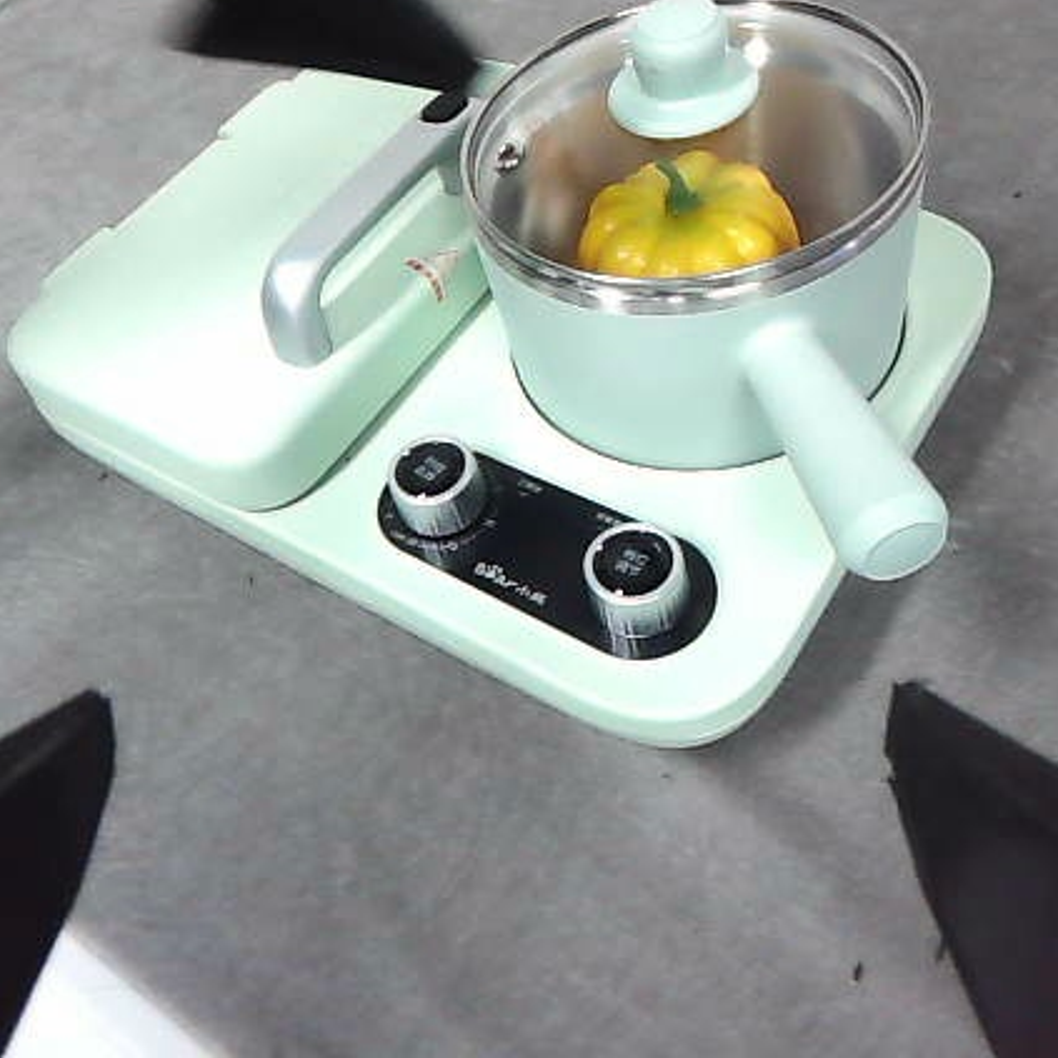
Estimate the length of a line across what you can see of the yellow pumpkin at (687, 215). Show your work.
Actual size ~ 7.5 cm
Opposite edges: (581, 233), (784, 199)
Size in pixels = sqrt((784 - 581)**2 + (233 - 199)**2) = 206 px
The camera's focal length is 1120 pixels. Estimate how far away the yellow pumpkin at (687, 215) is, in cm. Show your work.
Distance = focal length * actual size / size in pixels = 1120 * 7.5 / 206 = 40.8 cm
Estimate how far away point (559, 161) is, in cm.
42.7
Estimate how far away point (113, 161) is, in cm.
71.6
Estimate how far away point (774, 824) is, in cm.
37.7
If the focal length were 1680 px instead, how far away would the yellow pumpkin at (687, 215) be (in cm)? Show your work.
Distance = focal length * actual size / size in pixels = 1680 * 7.5 / 206 = 61.2 cm
